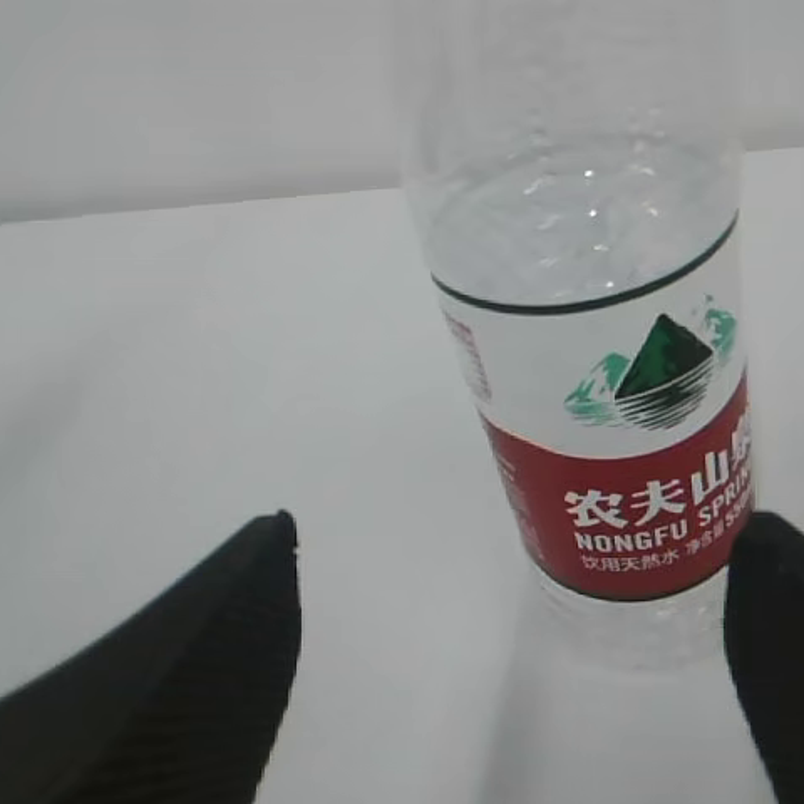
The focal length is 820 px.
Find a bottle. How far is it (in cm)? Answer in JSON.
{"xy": [572, 154], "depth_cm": 13.8}
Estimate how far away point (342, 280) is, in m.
0.42
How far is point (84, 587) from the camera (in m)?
0.29
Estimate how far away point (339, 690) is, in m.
0.24
